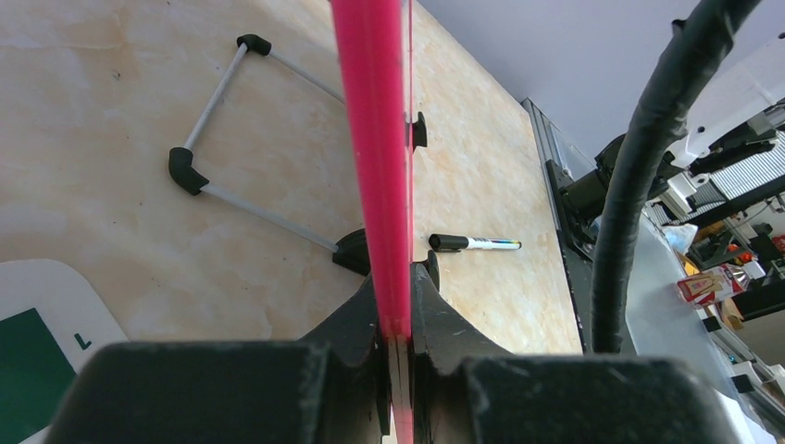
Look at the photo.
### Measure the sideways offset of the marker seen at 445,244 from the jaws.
right: 3.7 cm

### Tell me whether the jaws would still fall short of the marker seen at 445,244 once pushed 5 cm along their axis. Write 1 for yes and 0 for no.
1

